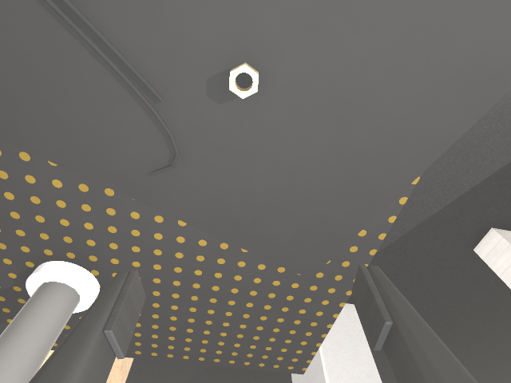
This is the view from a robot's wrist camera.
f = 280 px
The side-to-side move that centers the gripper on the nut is 8 mm to the left.
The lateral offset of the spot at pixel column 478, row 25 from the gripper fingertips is 202 mm to the right.
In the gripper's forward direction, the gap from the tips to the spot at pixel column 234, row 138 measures 208 mm.
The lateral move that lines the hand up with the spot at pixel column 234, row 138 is 13 mm to the left.
